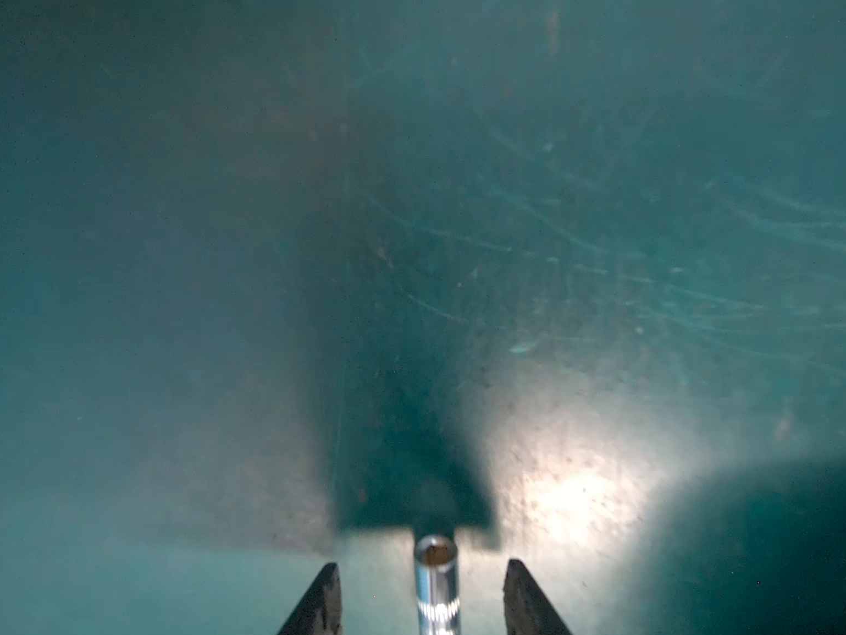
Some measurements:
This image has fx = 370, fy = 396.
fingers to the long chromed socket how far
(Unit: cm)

1.1 cm

